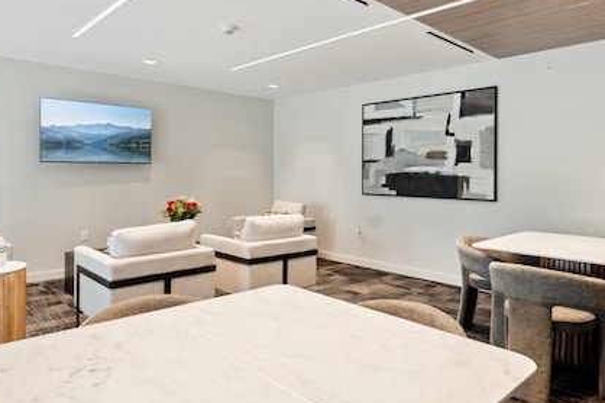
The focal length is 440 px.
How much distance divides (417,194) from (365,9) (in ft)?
9.10

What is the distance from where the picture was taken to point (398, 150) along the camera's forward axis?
5624mm

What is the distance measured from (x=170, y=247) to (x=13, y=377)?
2.69 m

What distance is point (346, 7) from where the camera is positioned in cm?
324

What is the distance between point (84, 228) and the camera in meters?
5.73

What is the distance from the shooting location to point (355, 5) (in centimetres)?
317

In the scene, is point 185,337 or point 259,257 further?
point 259,257

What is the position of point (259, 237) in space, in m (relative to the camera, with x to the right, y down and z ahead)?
(-0.41, 0.34, 4.46)

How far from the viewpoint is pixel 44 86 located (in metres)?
5.32

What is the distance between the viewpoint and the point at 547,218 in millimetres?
4319

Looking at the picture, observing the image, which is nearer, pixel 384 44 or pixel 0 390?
pixel 0 390

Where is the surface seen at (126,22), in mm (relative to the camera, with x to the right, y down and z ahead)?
(-1488, -1528, 3703)

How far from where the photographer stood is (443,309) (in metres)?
4.27

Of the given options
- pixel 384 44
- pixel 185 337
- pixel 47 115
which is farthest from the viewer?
pixel 47 115

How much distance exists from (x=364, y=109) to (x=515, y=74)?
2.13 m

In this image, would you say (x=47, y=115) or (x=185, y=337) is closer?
(x=185, y=337)

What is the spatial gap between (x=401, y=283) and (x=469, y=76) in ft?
8.41

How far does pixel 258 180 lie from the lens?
748 centimetres

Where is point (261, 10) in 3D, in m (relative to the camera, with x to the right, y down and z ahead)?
(-0.32, -1.50, 3.35)

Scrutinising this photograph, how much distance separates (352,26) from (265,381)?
3.31m

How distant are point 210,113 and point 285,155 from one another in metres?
1.43

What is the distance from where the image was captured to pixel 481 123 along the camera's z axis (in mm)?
4761

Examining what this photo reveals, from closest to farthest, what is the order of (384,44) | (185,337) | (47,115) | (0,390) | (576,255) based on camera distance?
1. (0,390)
2. (185,337)
3. (576,255)
4. (384,44)
5. (47,115)
